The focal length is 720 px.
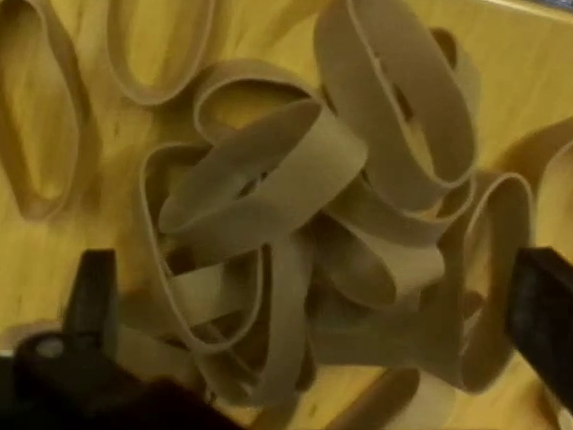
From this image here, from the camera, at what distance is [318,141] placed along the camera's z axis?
0.16 m

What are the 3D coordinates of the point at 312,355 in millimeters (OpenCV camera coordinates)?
(6, 37, 197)

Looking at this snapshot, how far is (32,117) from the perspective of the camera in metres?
0.17

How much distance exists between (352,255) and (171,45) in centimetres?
6.7

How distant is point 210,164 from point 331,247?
0.121 feet

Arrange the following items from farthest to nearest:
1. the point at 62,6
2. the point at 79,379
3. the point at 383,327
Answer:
the point at 383,327 > the point at 62,6 > the point at 79,379

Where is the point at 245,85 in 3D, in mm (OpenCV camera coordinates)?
(-10, -31, 174)

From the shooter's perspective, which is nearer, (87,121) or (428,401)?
(87,121)

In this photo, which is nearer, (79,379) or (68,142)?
(79,379)

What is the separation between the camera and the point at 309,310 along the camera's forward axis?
0.631ft

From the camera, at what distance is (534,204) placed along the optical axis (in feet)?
0.63

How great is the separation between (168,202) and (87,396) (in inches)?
3.44

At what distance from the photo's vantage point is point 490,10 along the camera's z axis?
0.574 feet

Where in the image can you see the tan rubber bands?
(292, 185)

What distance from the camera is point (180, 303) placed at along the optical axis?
0.18 meters

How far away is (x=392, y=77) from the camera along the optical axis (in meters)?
0.17

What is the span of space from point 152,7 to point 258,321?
0.08 meters

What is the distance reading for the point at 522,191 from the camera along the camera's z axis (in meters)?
0.19
